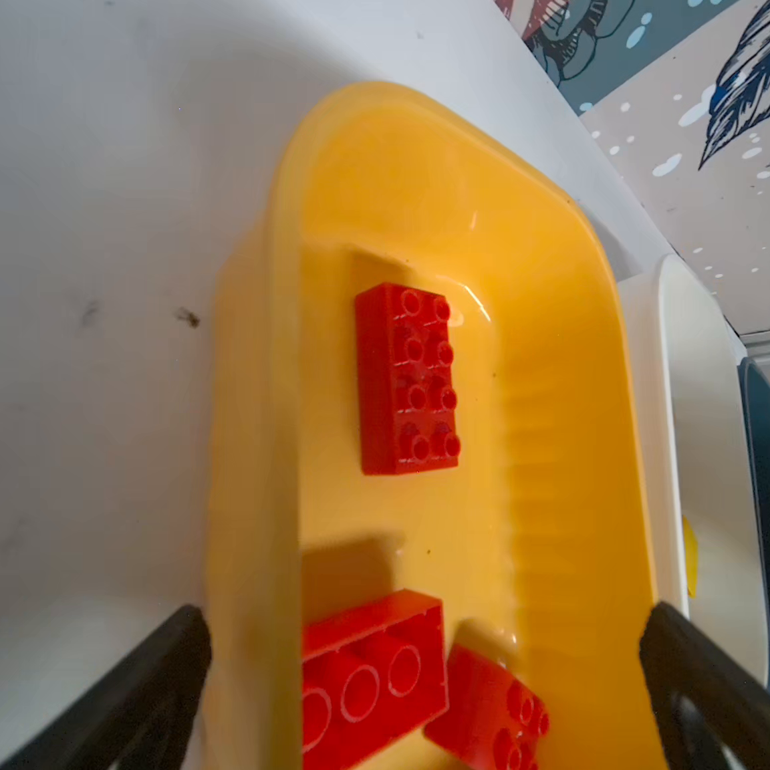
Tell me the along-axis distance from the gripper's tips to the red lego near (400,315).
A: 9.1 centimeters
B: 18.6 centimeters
A
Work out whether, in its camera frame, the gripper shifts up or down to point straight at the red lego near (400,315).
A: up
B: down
A
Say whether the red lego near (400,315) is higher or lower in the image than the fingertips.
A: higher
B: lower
A
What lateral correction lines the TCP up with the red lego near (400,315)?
left: 0.8 centimeters
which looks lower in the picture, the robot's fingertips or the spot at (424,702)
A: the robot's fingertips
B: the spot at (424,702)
B
